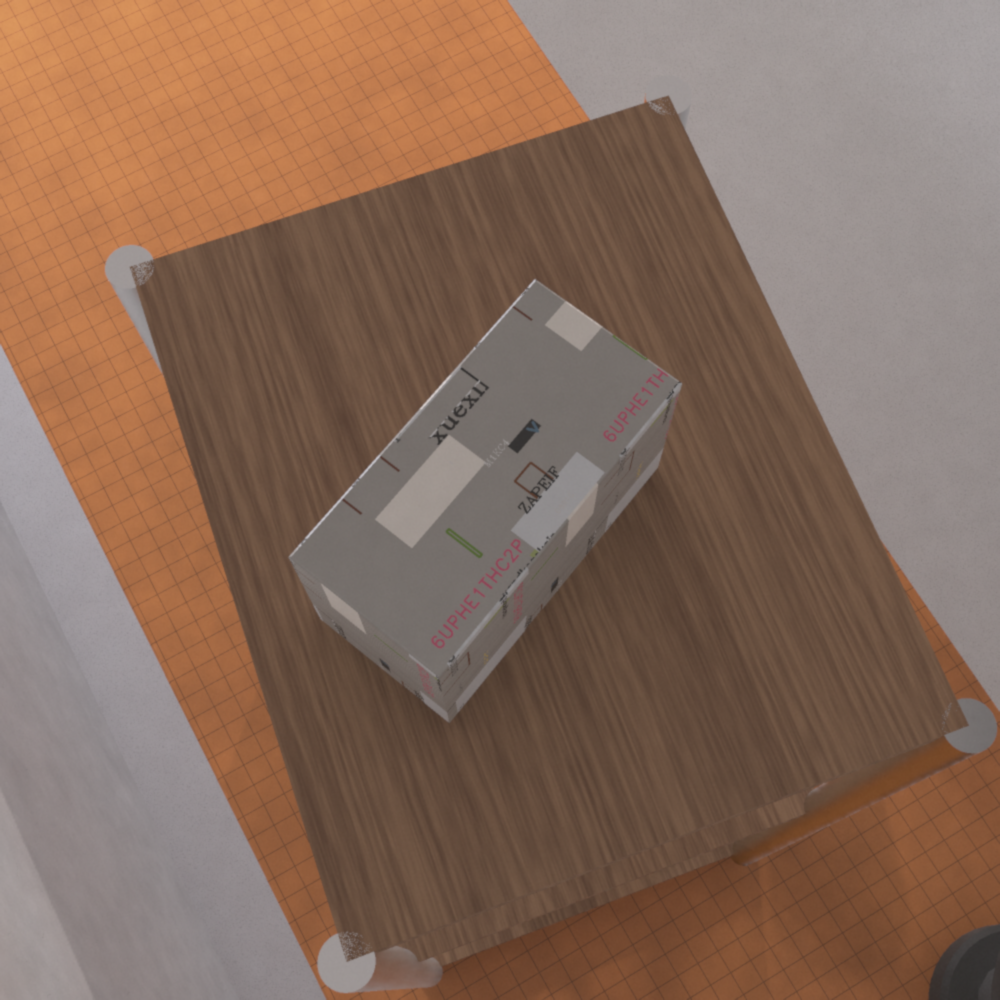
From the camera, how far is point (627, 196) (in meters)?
0.57

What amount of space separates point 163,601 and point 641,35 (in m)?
1.31

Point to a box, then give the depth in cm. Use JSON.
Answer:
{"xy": [488, 498], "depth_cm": 44.3}

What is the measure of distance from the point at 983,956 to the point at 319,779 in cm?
61.1

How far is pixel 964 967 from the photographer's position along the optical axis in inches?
36.27

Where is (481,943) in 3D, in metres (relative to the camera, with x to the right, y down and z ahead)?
(-0.013, 0.301, 0.945)

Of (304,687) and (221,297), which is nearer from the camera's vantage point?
(304,687)

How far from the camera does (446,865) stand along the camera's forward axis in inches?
19.05

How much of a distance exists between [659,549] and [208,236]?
0.73m

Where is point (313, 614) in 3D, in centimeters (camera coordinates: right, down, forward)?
(-6.9, 4.2, 51.4)

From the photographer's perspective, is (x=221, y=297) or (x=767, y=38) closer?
(x=221, y=297)

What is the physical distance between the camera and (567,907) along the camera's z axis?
952 millimetres

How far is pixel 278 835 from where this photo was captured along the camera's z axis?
3.234 feet

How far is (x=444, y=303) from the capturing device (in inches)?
21.85

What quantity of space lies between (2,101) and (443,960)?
0.80 meters

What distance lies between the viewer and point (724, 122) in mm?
1967

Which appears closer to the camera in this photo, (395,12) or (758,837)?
(758,837)

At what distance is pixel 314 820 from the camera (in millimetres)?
489
